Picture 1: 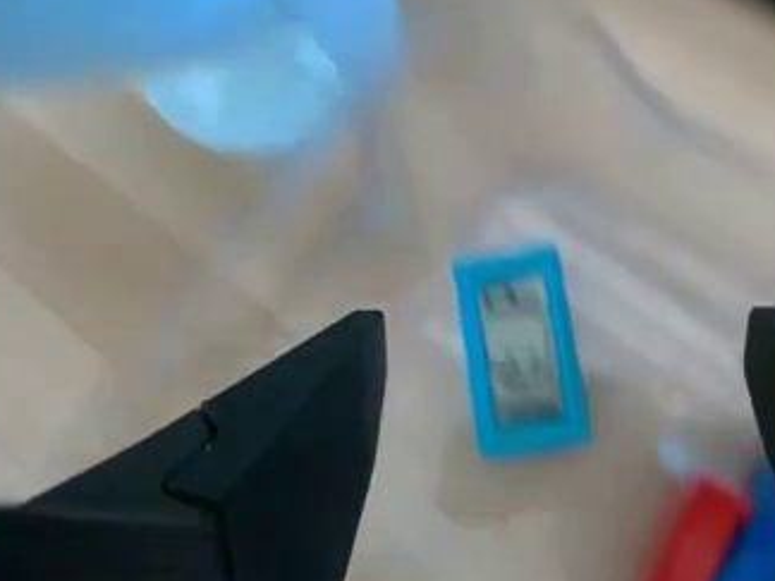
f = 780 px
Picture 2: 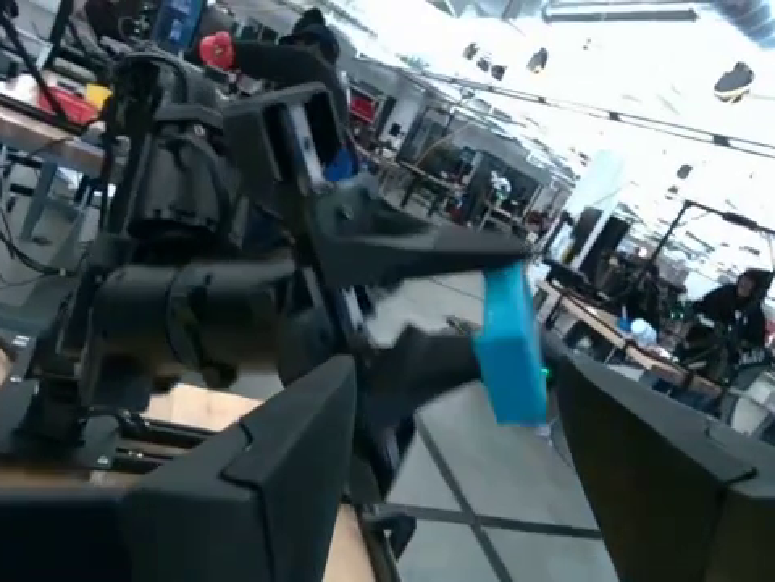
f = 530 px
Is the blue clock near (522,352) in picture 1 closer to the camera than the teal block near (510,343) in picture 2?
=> no
